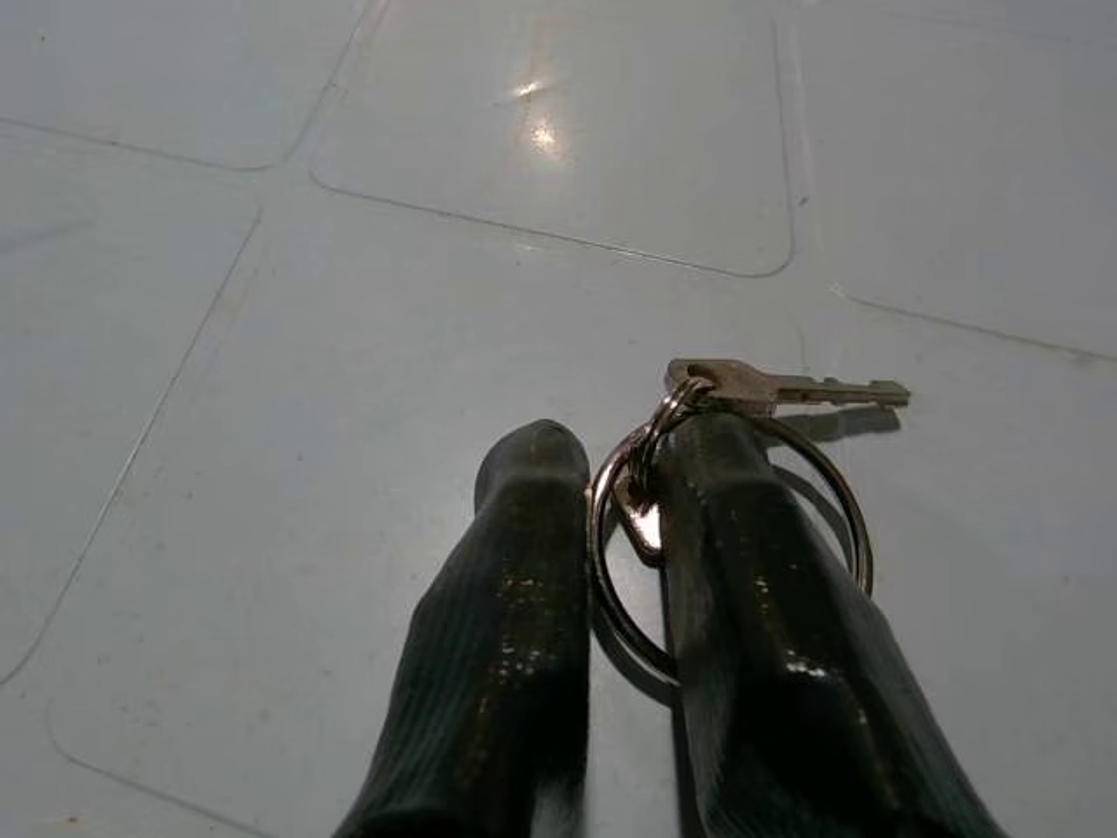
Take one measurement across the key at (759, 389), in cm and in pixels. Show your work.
True size ≈ 3.9 cm
Edges: (665, 377), (896, 408)
Apparent size = √((896 − 665)² + (408 − 377)²) = 233 px
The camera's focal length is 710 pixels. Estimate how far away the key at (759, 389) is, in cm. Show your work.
Depth = focal length × true size / apparent size = 710 × 3.9 / 233 = 11.9 cm
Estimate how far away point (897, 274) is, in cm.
13.3
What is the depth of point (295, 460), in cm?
11.1
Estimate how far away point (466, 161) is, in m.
0.15
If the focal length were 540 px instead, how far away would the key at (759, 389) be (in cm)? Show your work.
Depth = focal length × true size / apparent size = 540 × 3.9 / 233 = 9.0 cm
